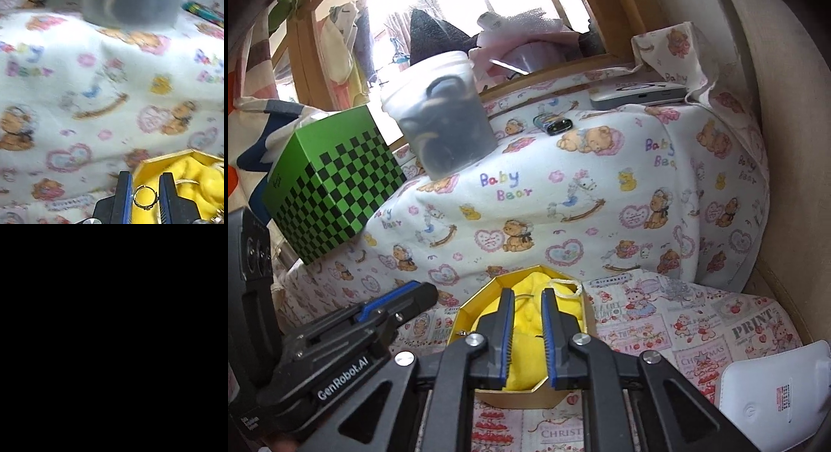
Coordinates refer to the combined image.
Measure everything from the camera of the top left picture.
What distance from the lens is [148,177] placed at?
0.204 m

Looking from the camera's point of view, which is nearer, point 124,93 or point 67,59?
point 67,59

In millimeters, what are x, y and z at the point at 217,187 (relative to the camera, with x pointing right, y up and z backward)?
(88, -64, -181)

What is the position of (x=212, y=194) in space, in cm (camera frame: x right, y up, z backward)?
(8.3, -6.9, -18.0)

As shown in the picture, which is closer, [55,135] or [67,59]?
[67,59]

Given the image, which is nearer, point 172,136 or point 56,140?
point 56,140

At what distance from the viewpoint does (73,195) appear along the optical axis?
0.698 ft

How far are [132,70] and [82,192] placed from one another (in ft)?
0.411

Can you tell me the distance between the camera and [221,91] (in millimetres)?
182

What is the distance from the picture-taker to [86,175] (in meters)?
0.201

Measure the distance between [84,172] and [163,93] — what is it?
3.64 inches

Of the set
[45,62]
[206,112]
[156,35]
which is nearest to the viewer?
[45,62]

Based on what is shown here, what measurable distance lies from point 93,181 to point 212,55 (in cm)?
14.6

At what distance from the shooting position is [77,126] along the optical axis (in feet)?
0.552

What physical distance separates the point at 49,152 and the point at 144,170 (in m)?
0.081

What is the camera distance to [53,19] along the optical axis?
0.157 meters

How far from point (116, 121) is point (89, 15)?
0.081m

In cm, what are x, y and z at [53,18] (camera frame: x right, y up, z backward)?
(-4.3, 6.7, -15.9)

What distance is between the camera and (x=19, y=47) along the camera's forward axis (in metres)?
0.127

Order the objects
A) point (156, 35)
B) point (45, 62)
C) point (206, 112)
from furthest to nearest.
point (206, 112)
point (156, 35)
point (45, 62)

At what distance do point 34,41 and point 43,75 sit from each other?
0.83 inches

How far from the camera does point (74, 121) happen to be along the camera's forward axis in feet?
0.543

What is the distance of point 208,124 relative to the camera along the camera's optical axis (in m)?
0.214
